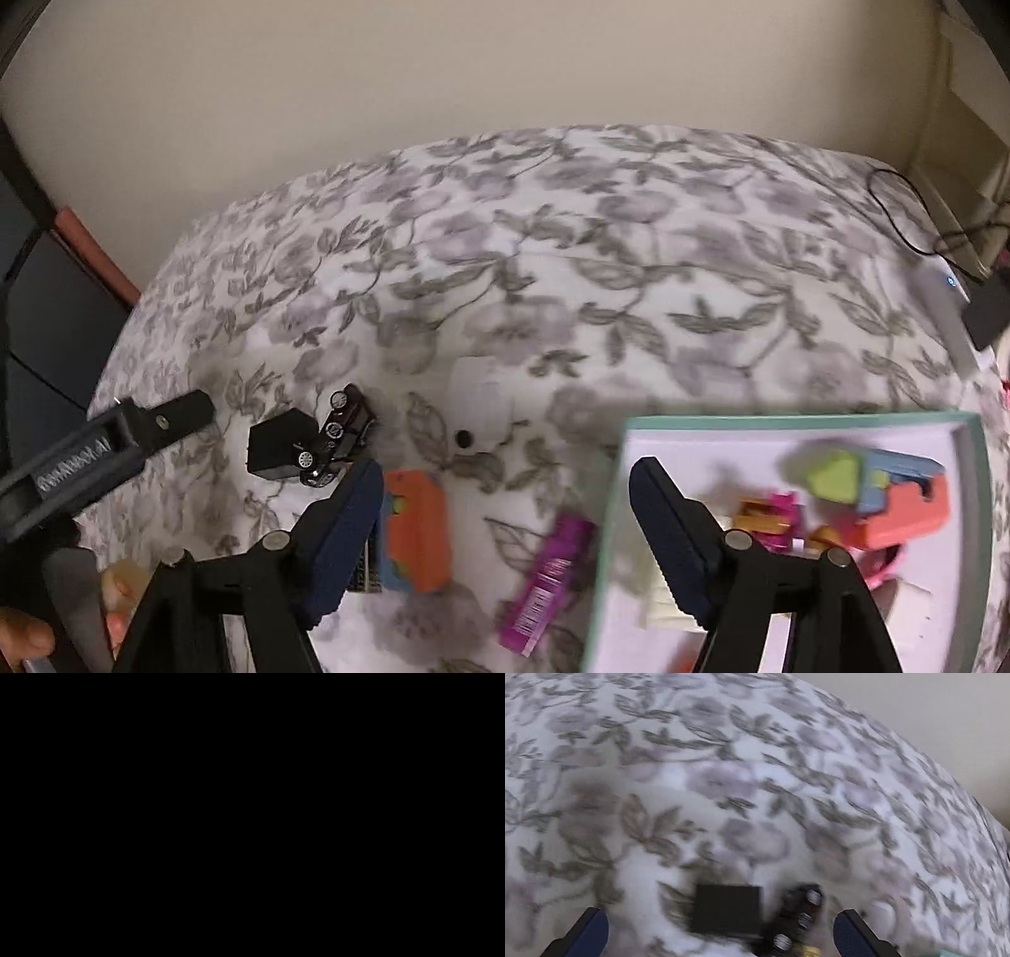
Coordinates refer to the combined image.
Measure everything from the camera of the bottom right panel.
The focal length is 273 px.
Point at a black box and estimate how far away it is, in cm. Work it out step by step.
Pixel: (727, 912)
Opposite edges: (691, 906), (761, 914)
Size in the image = √((761 - 691)² + (914 - 906)²) = 70 px
Actual size ≈ 5.0 cm
Distance = focal length · actual size / size in the image = 273 · 5.0 / 70 = 19.5 cm
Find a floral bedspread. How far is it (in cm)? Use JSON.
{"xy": [634, 766], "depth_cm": 26.1}
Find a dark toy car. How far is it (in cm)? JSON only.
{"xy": [795, 919], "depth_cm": 18.7}
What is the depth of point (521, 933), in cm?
17.1
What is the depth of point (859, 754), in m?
0.330
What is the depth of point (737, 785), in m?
0.271
